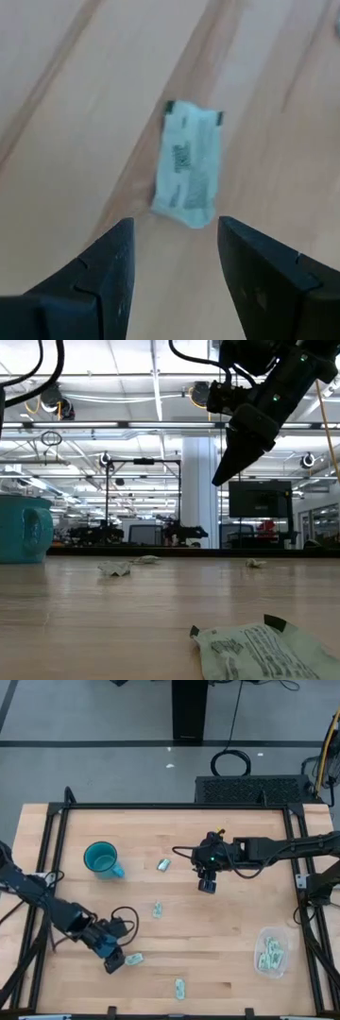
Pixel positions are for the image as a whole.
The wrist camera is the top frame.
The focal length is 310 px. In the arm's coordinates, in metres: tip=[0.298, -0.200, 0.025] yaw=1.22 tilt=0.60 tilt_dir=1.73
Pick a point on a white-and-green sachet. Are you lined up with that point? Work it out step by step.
White-and-green sachet: at (186, 165)
Going straight down, the gripper lands at: (139, 214)
Offset right in the picture ≈ 0.022 m
Offset up in the picture ≈ 0.021 m
Picture right, in the arm's axes = (cos(yaw), sin(yaw)) = (cos(1.22), sin(1.22)) = (0.344, 0.939)
Picture up, in the arm's axes = (-sin(yaw), cos(yaw)) = (-0.939, 0.344)
Move = offset right · picture right + offset up · picture up = 0.022 · (0.344, 0.939) + 0.021 · (-0.939, 0.344) = (-0.012, 0.028) m
New position = tip + move = (0.298, -0.200) + (-0.012, 0.028) = (0.286, -0.172) m
Distance to move = √((-0.012)² + 0.028²) = 0.030 m
Lined up (within 0.02 m)? 0.030 ≥ 0.02, so no
